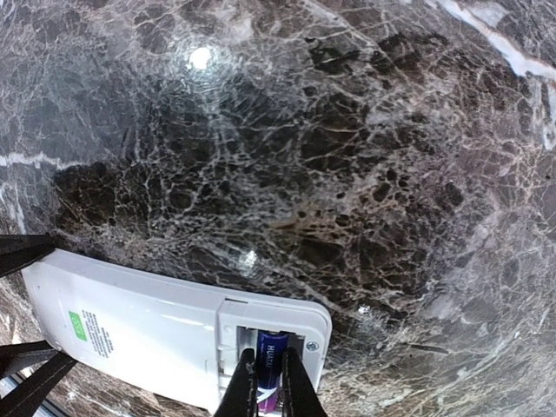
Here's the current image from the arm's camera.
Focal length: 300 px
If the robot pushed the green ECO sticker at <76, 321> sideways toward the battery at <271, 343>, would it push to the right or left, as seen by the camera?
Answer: right
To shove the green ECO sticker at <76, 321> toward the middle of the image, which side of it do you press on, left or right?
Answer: left
